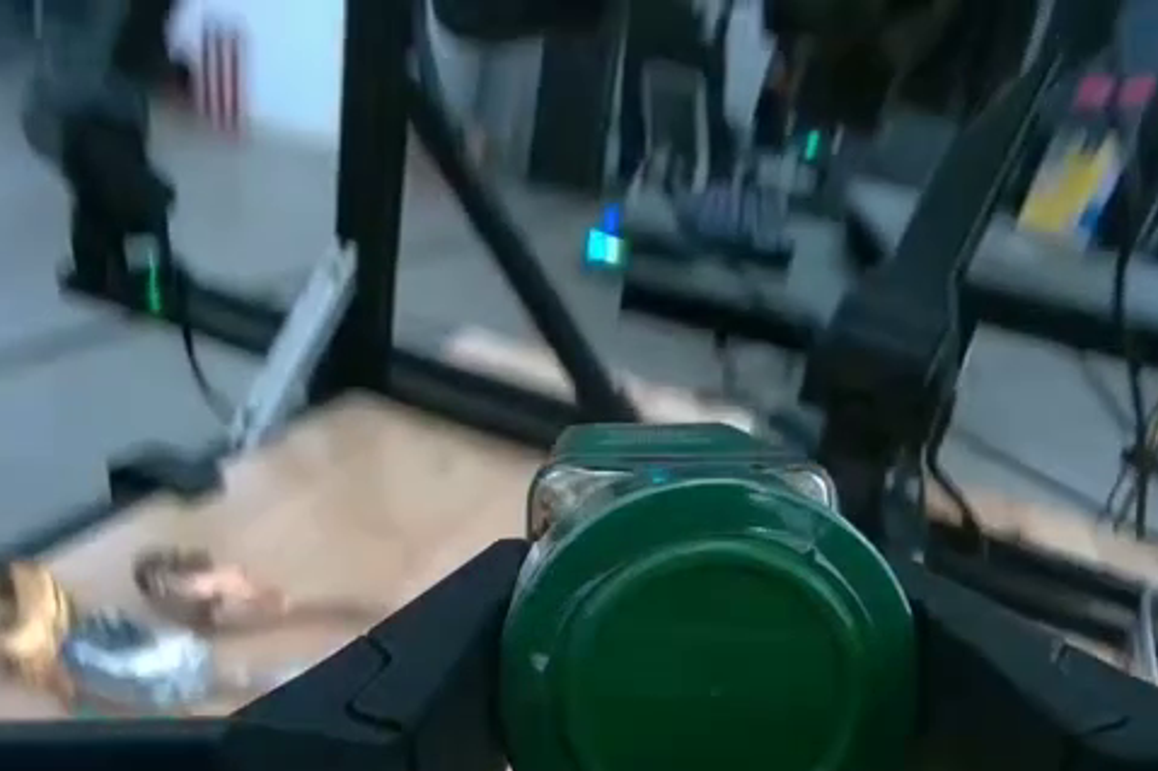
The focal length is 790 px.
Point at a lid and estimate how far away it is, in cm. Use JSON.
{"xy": [707, 680], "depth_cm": 8.0}
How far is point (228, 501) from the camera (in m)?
0.436
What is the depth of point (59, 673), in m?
0.316
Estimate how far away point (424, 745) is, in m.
0.064
